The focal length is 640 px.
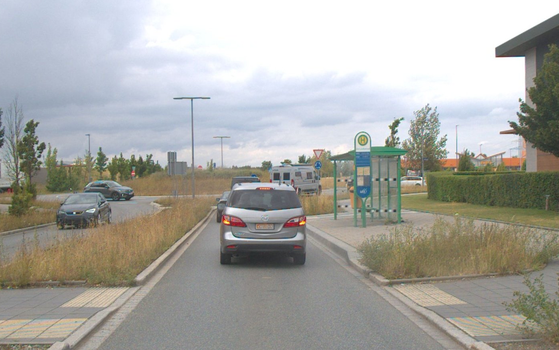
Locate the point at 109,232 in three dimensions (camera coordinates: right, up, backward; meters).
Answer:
(-4.21, -1.35, -15.92)

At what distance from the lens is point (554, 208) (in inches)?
946

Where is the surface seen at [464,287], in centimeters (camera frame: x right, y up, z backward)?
(272, -157, -944)

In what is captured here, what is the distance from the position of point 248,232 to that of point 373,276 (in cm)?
260

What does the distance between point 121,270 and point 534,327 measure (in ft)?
21.0

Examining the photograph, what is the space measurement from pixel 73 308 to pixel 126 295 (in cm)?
109

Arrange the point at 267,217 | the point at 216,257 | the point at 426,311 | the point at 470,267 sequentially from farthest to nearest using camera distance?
the point at 216,257 > the point at 267,217 > the point at 470,267 > the point at 426,311

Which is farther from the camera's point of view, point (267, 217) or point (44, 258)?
point (267, 217)

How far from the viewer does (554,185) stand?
79.1 feet

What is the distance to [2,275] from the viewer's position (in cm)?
997

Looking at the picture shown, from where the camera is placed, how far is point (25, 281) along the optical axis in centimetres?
982

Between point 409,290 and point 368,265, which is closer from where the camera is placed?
point 409,290

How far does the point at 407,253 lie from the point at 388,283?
33.7 inches

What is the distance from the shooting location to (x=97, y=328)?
22.4ft

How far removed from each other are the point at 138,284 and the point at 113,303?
4.98 feet

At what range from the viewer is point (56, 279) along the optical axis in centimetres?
1003

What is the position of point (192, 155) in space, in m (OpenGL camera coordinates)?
(-6.01, 1.27, -44.72)

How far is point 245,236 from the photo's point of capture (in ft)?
40.1

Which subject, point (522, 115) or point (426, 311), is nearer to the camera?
point (426, 311)

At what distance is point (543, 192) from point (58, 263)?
20.1 metres

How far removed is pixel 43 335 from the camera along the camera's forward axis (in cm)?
647

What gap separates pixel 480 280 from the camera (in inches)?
392

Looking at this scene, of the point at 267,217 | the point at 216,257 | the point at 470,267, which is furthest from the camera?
the point at 216,257
